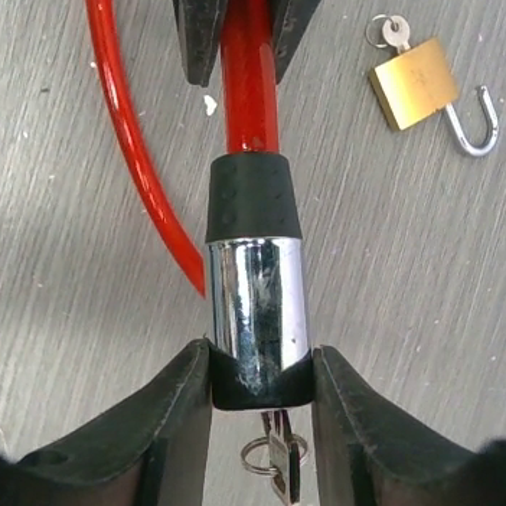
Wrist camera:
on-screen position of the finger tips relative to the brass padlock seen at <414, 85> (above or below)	Below
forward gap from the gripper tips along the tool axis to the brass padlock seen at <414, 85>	22.1 cm
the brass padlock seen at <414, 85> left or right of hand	Right
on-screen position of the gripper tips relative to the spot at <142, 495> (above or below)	Above
